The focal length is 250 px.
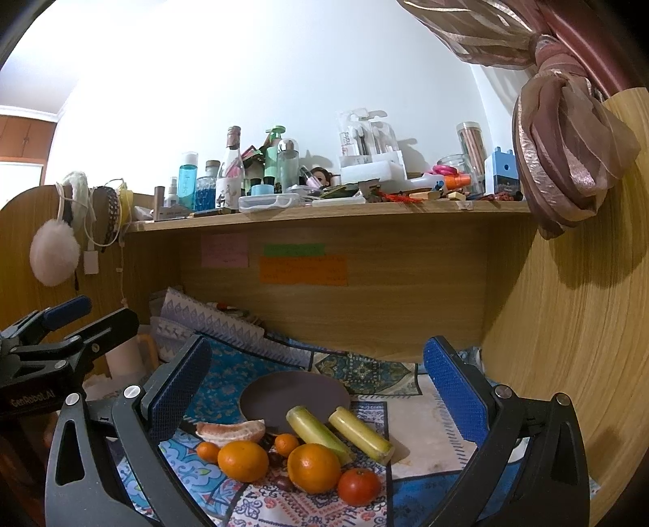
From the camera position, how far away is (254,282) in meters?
0.59

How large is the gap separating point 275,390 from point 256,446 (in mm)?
193

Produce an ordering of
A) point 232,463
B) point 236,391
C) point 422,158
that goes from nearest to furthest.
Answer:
point 232,463 → point 236,391 → point 422,158

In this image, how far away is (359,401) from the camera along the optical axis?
0.41 metres

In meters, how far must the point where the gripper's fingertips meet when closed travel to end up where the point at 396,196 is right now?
0.23

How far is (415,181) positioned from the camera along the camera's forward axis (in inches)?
13.02

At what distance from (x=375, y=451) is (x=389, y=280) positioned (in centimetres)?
34.1

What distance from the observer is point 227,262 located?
1.973 feet

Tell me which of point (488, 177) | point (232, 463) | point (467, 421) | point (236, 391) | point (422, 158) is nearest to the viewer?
point (467, 421)

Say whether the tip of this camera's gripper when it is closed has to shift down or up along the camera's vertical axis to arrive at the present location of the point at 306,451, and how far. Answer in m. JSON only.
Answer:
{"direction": "down", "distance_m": 0.167}

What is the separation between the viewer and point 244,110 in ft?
1.83

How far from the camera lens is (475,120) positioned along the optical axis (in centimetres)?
42.6

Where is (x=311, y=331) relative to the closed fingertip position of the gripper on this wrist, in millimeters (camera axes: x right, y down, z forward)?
(-15, 108, 438)

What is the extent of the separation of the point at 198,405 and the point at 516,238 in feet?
2.06

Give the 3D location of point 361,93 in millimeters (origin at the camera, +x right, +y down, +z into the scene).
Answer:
(104, -420, 486)

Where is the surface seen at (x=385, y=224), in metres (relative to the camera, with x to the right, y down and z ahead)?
(0.140, -0.091, 0.501)

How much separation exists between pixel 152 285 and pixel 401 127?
27.75 inches

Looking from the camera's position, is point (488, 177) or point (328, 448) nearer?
point (328, 448)

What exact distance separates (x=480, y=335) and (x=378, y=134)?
484 millimetres

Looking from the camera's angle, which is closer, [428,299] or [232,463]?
[232,463]

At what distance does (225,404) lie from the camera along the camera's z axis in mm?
395

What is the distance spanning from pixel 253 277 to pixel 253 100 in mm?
477

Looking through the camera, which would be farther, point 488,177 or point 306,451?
point 488,177

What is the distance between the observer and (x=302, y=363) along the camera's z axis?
53.8cm

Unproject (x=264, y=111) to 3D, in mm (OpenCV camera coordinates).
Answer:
(-137, -406, 547)

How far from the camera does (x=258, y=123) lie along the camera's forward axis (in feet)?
1.82

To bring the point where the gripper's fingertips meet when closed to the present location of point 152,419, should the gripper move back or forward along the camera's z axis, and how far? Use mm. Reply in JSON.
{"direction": "back", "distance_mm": 75}
